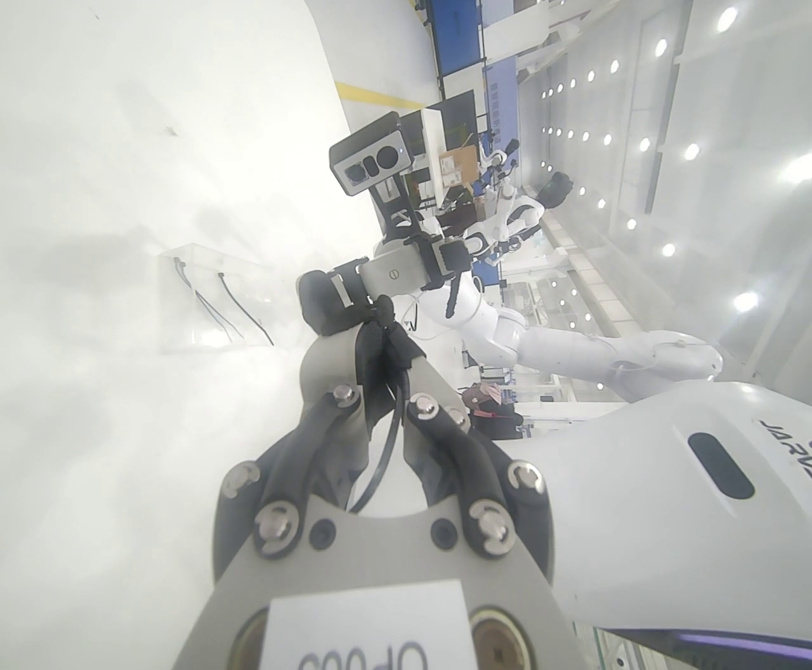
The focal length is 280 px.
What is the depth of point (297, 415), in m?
0.398
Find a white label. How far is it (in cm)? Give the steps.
Position in the image: (413, 627)
Opposite edges: (268, 624), (468, 624)
Size in pixels = 468 − 268 = 200 px
Real size ≈ 3.3 cm
Distance = focal length × real size ÷ size in pixels = 280 × 3.3 ÷ 200 = 4.6 cm
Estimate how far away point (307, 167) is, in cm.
48.6
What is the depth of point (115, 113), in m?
0.238
